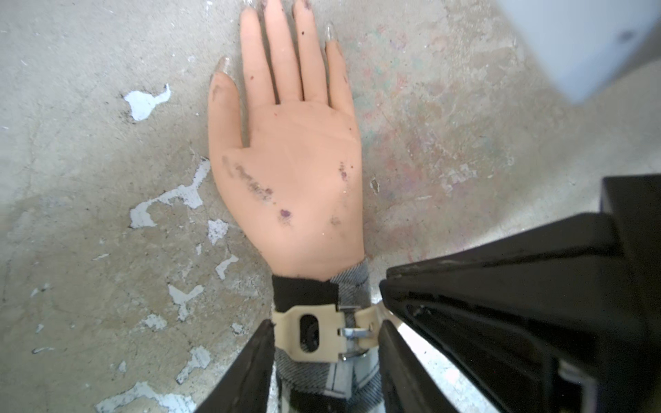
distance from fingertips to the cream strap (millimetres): 5
